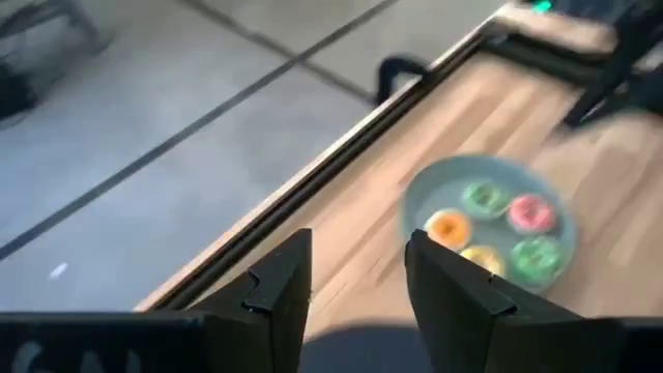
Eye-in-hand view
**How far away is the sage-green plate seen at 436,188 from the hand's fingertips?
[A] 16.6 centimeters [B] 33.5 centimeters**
B

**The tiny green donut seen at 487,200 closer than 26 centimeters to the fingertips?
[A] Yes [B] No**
B

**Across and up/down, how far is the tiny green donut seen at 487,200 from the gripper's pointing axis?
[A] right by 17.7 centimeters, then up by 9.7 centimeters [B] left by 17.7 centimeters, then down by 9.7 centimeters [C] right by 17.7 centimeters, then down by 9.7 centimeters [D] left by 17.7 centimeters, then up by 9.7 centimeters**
C

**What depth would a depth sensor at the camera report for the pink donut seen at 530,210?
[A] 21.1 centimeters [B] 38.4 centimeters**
B

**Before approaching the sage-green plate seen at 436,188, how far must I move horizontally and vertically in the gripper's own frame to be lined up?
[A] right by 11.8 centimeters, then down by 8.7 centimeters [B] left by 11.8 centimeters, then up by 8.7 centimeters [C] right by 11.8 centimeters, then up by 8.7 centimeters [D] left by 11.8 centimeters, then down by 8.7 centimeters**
A

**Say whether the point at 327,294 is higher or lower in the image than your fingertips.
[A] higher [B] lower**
B

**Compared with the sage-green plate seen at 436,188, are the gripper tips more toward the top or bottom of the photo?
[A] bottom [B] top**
A

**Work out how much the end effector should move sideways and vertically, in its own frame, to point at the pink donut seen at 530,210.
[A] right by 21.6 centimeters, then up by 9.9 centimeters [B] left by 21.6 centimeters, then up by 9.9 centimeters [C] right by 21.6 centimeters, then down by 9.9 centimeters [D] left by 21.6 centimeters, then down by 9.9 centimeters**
C

